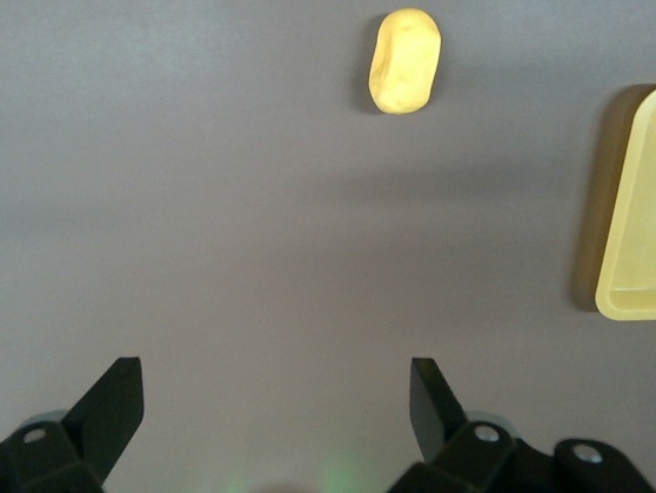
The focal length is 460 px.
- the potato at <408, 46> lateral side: right
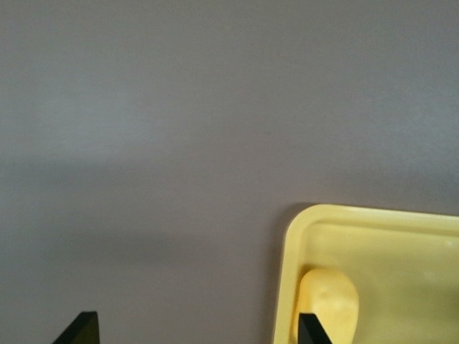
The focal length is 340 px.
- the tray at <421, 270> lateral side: right
